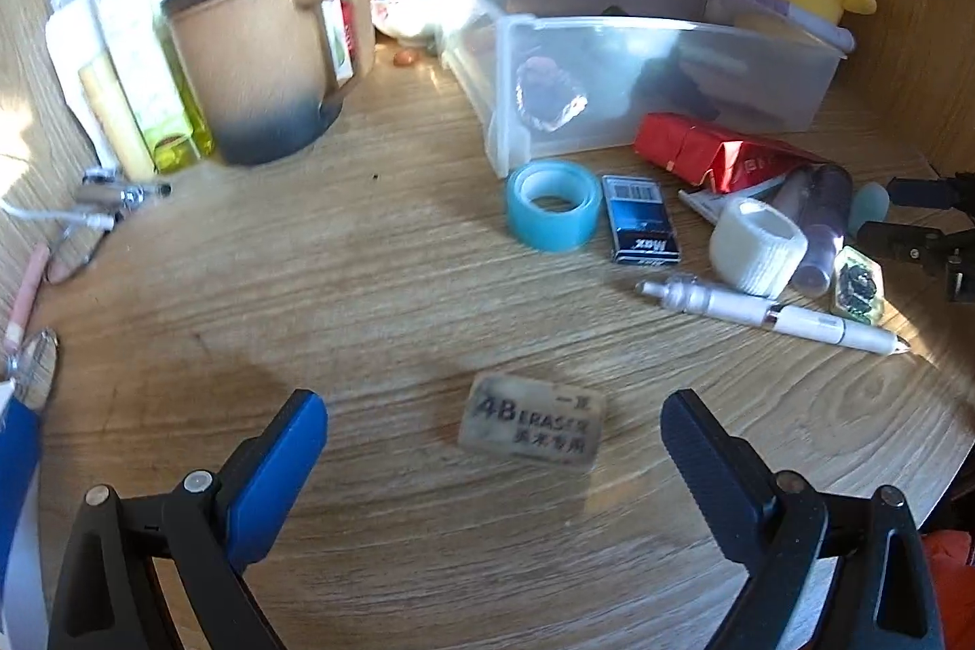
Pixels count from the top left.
The span of the blue tape roll at column 549, row 232 from edge to edge is 3.6 centimeters.
Comparing how far the brown mug and the white tape roll at column 756, row 247 are from the camera, the farther is the brown mug.
The distance of the white pen at column 684, row 293 from the blue tape roll at column 549, row 232 is about 5.6 centimeters.
Seen from the camera, the blue tape roll at column 549, row 232 lies at a depth of 15.8 centimeters.
In this image, the depth of the white pen is roughly 13.9 centimeters.
